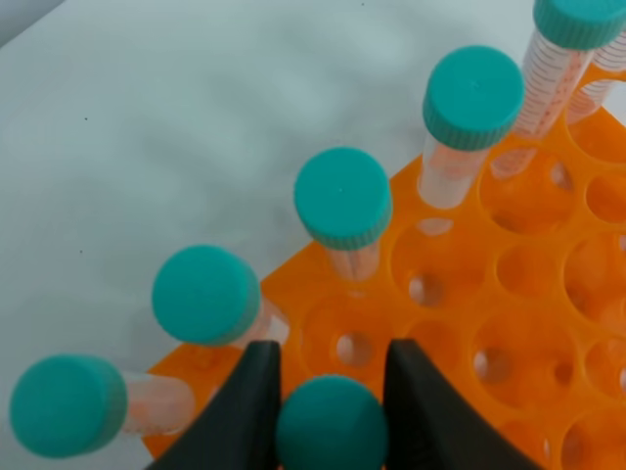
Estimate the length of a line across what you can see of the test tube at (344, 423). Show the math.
Real size ≈ 1.8 cm
Edge pixels: (277, 423), (385, 423)
Apparent size = 385 - 277 = 108 px
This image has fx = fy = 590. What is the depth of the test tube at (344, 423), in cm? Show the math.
Distance = focal length × real size / apparent size = 590 × 1.8 / 108 = 9.8 cm
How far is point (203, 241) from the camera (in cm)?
24.4
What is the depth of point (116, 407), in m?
0.12
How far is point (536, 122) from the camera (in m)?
0.18
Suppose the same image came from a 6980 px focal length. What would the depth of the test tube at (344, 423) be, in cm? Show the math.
Distance = focal length × real size / apparent size = 6980 × 1.8 / 108 = 116.3 cm
